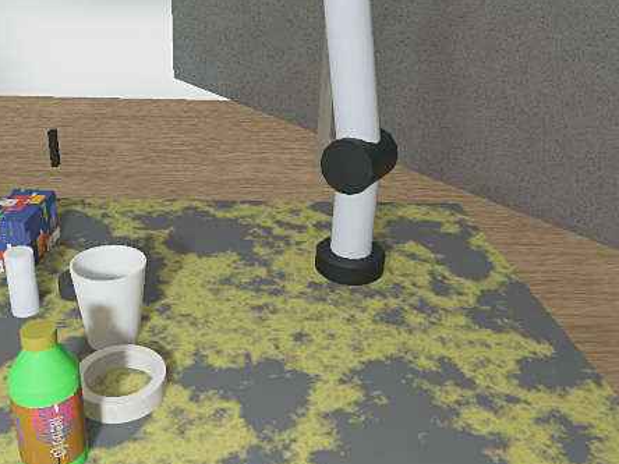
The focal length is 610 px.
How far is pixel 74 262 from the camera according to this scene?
0.70m

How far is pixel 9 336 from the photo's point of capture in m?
0.73

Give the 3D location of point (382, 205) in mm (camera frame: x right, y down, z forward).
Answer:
(137, -51, 1169)

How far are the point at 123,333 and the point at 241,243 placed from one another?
1.038 feet

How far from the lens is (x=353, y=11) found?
766 millimetres

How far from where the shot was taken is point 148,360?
687mm

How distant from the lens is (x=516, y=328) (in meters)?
0.83

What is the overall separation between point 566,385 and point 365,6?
20.19 inches

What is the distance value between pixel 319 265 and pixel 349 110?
9.27 inches

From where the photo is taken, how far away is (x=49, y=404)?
1.699 ft

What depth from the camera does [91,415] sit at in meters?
0.62

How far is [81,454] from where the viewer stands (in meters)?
0.57

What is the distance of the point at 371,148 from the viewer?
2.693ft

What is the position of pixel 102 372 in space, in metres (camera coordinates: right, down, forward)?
(-0.235, 0.159, 0.689)

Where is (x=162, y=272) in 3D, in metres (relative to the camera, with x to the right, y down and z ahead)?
(-0.217, 0.059, 0.896)
